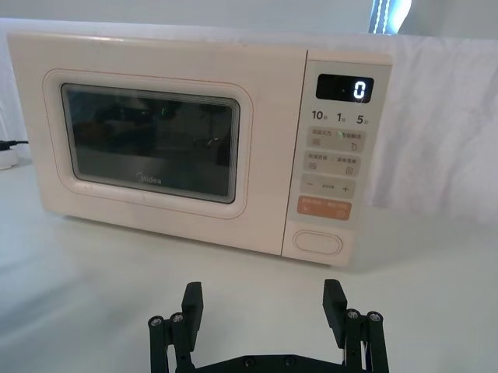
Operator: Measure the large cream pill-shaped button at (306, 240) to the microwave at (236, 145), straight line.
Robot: Roughly 6 in in a straight line.
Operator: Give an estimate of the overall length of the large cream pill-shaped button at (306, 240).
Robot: close to 2 in
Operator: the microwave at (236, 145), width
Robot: Somewhere near 9 in.
